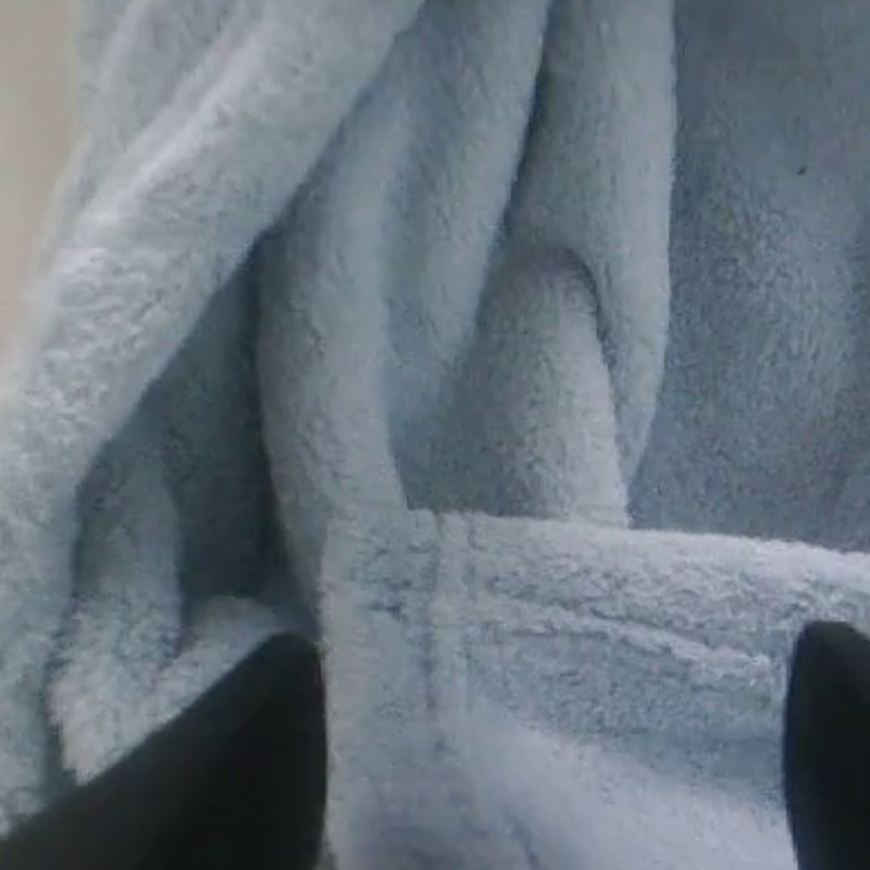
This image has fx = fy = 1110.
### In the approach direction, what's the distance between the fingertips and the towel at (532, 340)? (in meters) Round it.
0.08 m

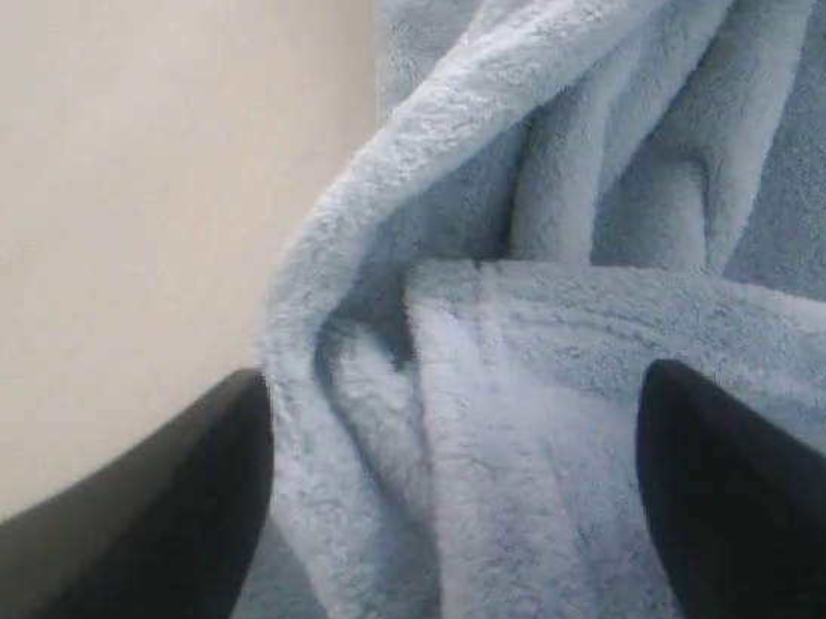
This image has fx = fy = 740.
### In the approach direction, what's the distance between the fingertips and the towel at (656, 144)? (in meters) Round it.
0.09 m

